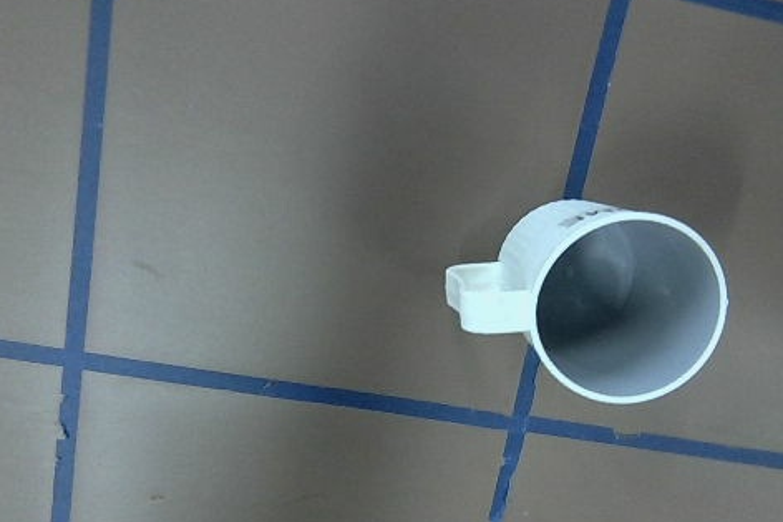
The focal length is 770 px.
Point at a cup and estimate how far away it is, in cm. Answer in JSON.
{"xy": [616, 294], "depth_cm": 41.7}
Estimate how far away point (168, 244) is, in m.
0.394
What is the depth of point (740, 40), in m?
0.389
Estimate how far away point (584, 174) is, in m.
0.401
